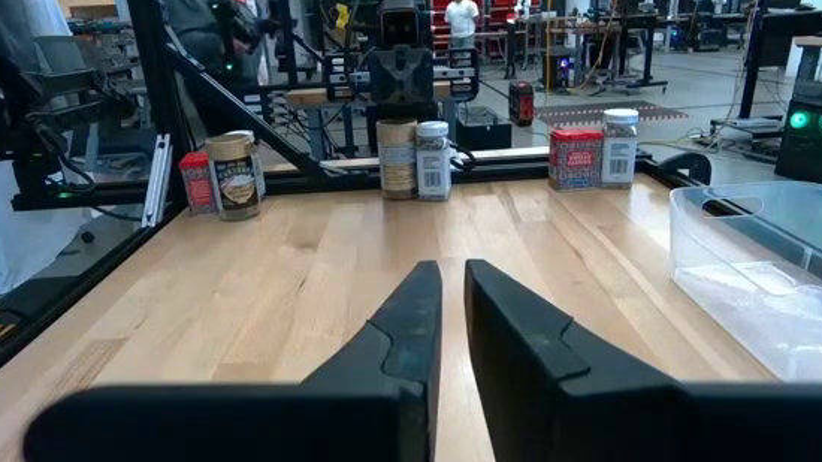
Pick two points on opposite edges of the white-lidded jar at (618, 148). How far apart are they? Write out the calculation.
True size ≈ 10.8 cm
Edge pixels: (617, 187), (621, 110)
Size in pixels = √((621 − 617)² + (187 − 110)²) = 77 px
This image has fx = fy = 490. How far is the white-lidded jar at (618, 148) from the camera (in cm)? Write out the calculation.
Depth = focal length × true size / size in pixels = 490 × 10.8 / 77 = 68.7 cm
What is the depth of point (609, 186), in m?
0.691
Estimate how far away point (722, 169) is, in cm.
332.7
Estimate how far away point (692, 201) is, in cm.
44.4
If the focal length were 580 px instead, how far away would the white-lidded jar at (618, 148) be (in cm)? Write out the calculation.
Depth = focal length × true size / size in pixels = 580 × 10.8 / 77 = 81.4 cm
